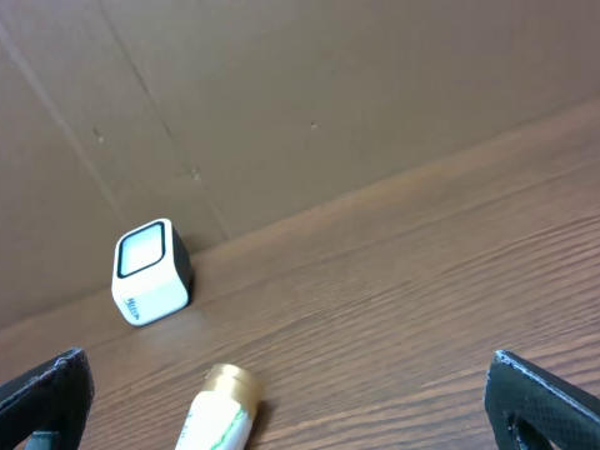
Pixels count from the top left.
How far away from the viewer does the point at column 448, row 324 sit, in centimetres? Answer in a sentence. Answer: The camera is separated from the point at column 448, row 324 by 33.6 cm.
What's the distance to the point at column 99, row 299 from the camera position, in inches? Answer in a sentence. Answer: The point at column 99, row 299 has a depth from the camera of 26.2 in.
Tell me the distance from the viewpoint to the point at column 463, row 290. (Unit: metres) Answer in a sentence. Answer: The point at column 463, row 290 appears at a camera distance of 0.362 m.
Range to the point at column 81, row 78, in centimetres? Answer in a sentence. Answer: In this image, the depth of the point at column 81, row 78 is roughly 55.1 cm.
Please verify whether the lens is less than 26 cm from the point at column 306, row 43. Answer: No.
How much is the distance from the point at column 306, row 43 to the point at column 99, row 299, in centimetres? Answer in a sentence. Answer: distance from the point at column 306, row 43 to the point at column 99, row 299 is roughly 51.9 cm
